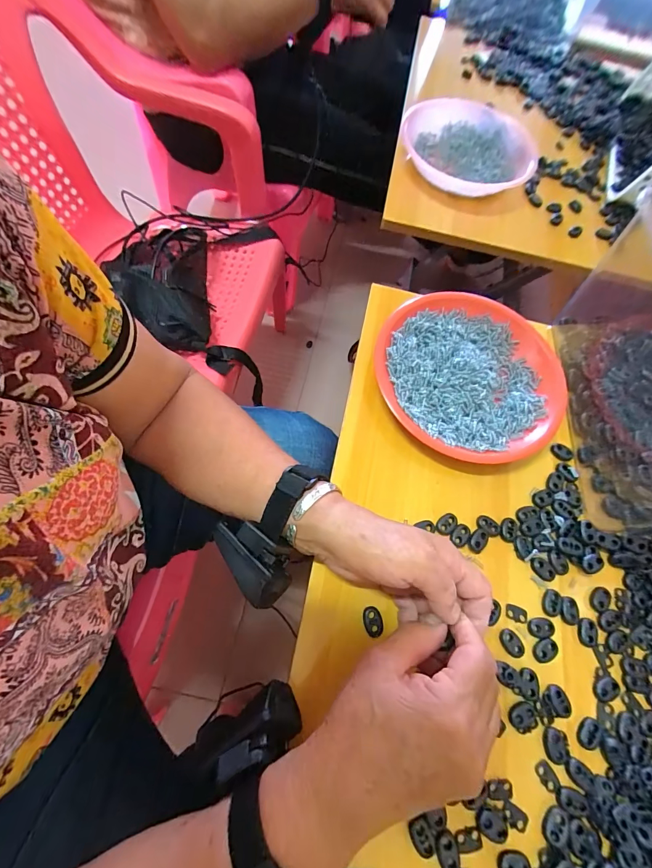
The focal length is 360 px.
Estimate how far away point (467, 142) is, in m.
0.497
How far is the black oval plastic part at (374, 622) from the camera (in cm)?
28.7
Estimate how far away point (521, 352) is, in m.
0.361
